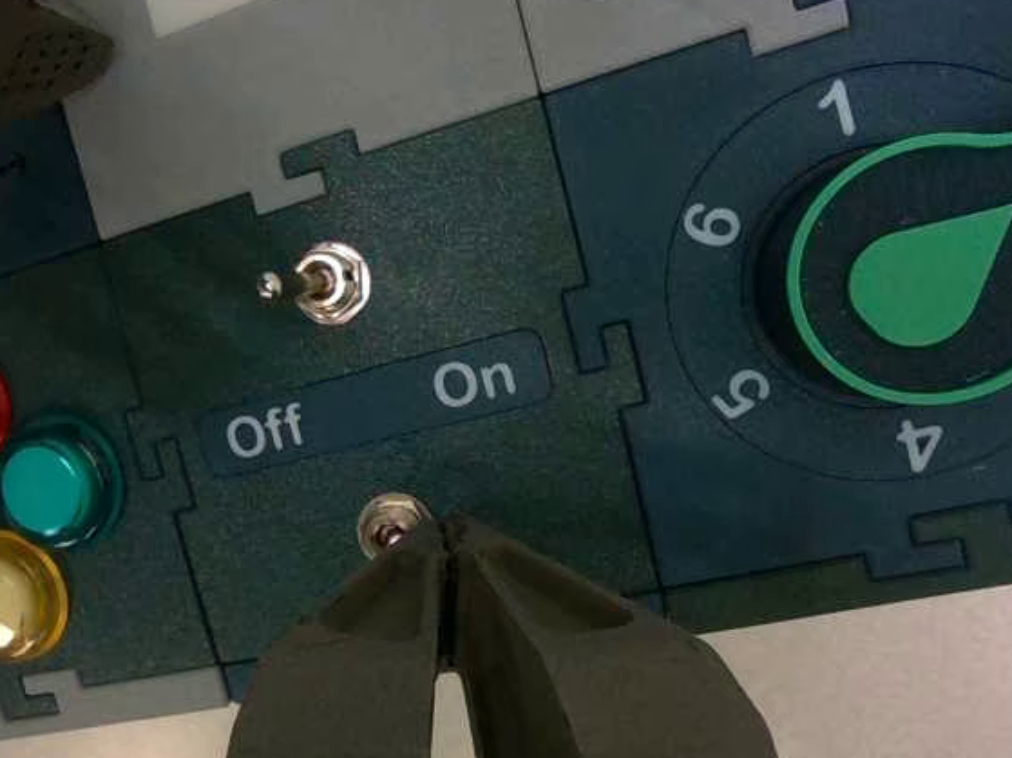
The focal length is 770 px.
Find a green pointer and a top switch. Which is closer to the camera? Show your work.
Green pointer: pixel (929, 274), depth ≈ 11.8 cm
Top switch: pixel (332, 283), depth ≈ 15.8 cm
Comparison: 11.8 < 15.8
Answer: green pointer
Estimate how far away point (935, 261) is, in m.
0.118
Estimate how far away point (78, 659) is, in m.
0.184
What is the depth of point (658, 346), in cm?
14.8
